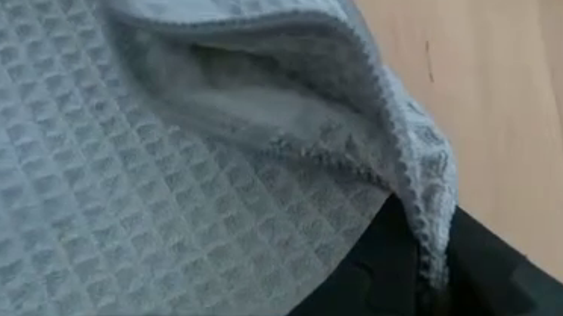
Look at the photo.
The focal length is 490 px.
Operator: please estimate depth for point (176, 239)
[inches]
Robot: 6.3 in
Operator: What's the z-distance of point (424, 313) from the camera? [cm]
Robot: 7.9 cm
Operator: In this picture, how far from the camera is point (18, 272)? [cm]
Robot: 15.1 cm
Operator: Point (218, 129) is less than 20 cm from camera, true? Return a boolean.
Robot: true
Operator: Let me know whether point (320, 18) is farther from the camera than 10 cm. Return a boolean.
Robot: true
